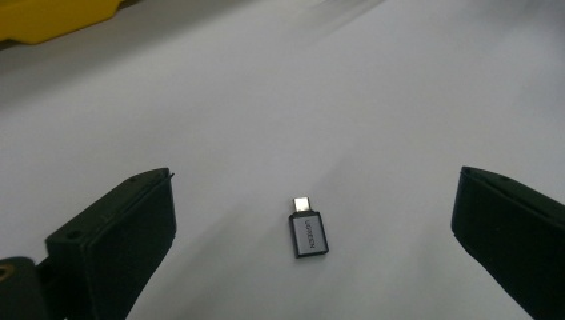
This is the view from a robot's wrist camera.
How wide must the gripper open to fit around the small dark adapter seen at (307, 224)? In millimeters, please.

About 15 mm.

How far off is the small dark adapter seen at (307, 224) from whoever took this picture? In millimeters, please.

About 129 mm.

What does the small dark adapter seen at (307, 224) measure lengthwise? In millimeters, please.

About 27 mm.

